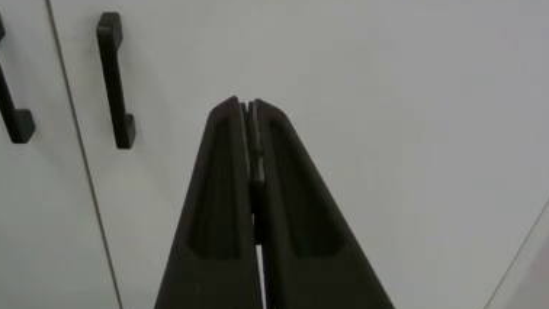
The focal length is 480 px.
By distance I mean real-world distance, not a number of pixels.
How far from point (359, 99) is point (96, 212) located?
26.1 centimetres

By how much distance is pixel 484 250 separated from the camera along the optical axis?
0.507 m

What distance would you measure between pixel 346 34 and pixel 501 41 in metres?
0.106

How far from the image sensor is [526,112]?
1.259ft

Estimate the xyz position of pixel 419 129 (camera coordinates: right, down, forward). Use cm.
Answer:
(11.1, -2.0, 39.0)

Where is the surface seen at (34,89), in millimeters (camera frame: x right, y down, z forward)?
(-179, -48, 332)

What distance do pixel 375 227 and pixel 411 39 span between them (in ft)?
0.665

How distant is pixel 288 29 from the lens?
31.9cm

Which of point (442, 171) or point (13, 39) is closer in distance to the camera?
point (13, 39)

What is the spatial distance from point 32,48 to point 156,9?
0.094 metres

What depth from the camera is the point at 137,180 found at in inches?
16.17

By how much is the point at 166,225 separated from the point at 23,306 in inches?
9.30

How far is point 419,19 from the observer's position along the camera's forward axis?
32.2 cm

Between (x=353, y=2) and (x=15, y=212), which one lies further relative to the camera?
(x=15, y=212)

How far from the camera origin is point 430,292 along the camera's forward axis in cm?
55.8

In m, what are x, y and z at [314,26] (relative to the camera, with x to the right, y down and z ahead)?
(0.025, -0.086, 0.319)

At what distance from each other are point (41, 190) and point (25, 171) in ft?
0.084

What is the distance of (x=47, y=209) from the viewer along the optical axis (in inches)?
16.79

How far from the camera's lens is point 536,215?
472 mm

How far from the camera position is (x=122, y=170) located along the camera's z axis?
0.401 metres
